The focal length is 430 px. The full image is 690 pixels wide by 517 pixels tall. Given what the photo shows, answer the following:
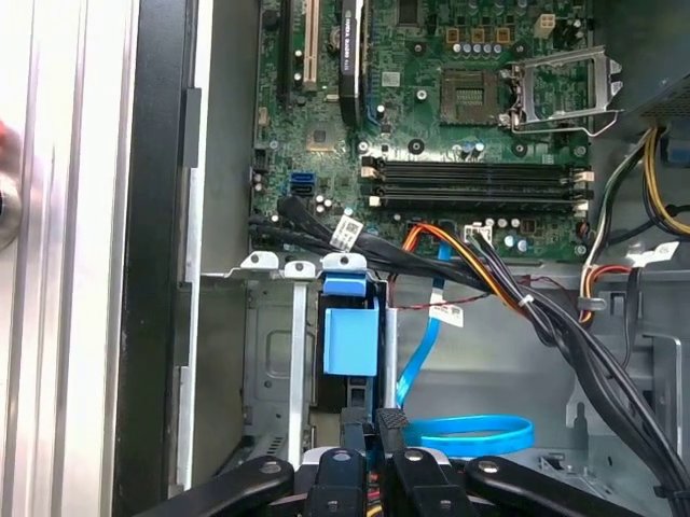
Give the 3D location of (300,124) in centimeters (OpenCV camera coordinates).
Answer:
(-3.1, -10.4, 31.8)

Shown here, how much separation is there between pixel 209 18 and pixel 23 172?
0.28 metres

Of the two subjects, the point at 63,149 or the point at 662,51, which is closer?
the point at 662,51

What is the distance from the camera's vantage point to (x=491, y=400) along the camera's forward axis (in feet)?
1.05

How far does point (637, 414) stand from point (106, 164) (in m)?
0.39

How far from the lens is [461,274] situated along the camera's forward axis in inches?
10.09

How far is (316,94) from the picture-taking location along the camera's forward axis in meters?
0.32

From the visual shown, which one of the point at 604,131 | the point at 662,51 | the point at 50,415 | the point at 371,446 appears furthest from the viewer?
the point at 50,415

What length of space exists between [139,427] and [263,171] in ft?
0.66

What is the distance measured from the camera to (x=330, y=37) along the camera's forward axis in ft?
1.03

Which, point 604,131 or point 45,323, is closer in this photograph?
point 604,131

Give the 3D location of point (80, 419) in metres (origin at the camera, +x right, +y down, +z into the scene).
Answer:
(-0.207, 0.124, 0.335)

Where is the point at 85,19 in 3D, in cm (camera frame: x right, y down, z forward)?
(-21.3, -20.3, 35.2)

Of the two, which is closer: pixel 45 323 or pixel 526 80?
pixel 526 80

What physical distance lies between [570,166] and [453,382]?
176 mm

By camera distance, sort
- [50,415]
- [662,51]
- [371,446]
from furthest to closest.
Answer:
[50,415]
[662,51]
[371,446]

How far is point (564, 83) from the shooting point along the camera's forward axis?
30.9cm

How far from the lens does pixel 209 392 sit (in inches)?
9.42

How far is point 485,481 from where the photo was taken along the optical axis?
10.4cm

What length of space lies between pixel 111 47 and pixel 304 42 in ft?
0.55

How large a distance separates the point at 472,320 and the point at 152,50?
0.873 feet

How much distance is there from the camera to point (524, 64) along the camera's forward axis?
0.30 metres

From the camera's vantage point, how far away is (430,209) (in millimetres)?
299
